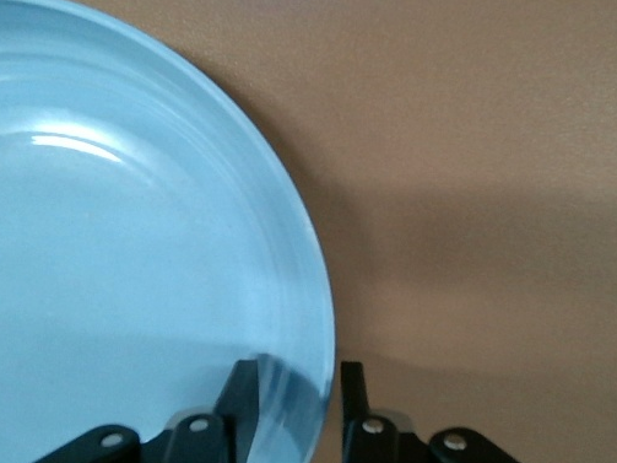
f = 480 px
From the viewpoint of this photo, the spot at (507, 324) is 16.1 cm away.
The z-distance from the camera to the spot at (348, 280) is 16.2 cm.
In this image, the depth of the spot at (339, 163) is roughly 15.5 cm.
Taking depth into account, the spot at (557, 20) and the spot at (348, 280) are 10.7 cm apart.
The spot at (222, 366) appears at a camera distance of 16.5 cm.
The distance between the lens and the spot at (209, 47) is 15.1 cm.
